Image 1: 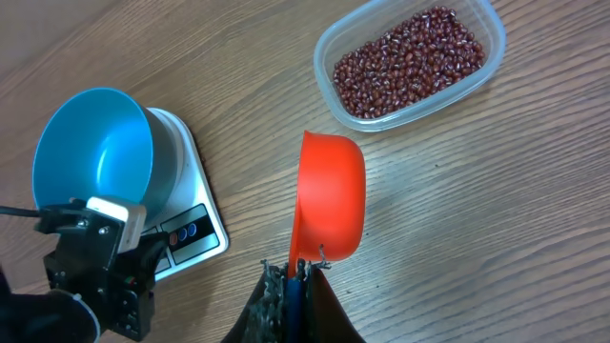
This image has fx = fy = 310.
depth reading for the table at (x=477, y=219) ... 30.6 centimeters
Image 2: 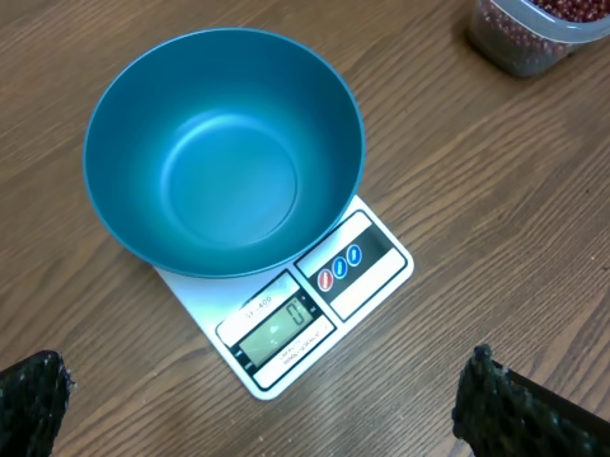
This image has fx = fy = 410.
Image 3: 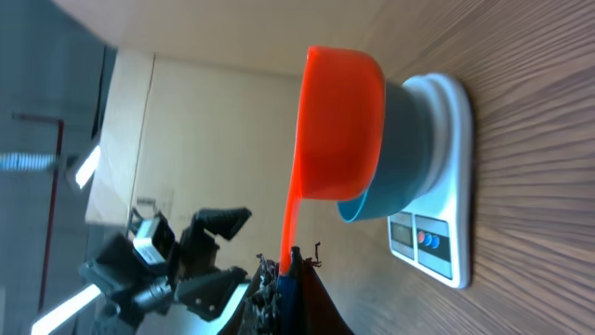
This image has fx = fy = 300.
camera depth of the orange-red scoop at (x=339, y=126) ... 10.2 centimeters
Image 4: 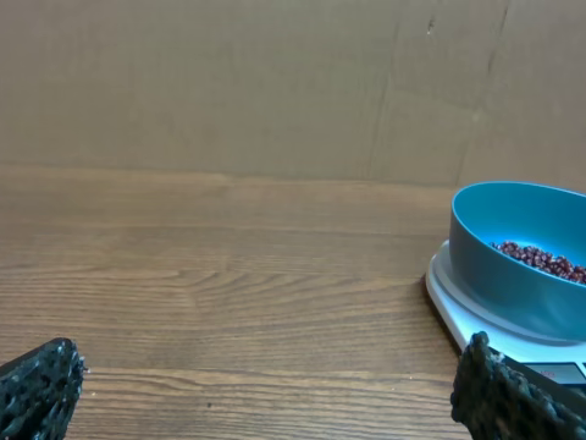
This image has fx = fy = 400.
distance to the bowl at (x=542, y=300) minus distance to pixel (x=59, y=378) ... 19.0 centimeters
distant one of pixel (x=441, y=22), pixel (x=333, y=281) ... Pixel (x=441, y=22)
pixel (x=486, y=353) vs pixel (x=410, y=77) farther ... Pixel (x=410, y=77)
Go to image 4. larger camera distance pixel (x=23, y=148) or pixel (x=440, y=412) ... Pixel (x=23, y=148)
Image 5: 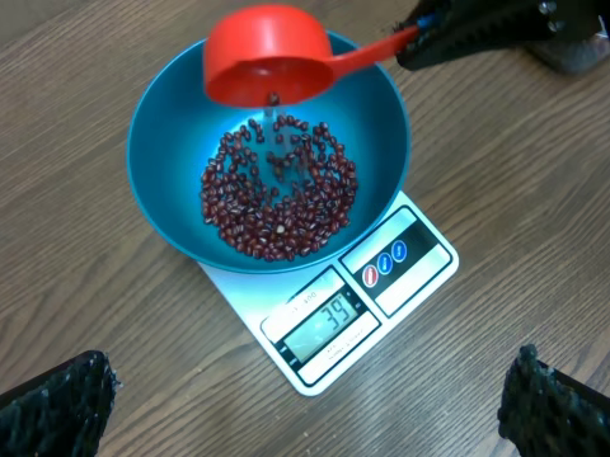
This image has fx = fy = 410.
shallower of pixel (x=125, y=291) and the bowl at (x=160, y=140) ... The bowl at (x=160, y=140)
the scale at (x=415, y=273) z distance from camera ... 30.0 centimeters
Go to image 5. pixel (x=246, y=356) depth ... 30.2 centimeters
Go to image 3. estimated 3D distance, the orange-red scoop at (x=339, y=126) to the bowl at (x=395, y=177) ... 18.8 centimeters
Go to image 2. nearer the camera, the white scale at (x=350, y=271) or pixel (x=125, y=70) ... Pixel (x=125, y=70)
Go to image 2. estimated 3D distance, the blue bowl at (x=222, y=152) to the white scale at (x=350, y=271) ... 12.9 centimeters
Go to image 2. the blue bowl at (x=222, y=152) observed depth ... 30.6 centimeters
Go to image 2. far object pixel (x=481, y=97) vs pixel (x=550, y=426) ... Pixel (x=481, y=97)
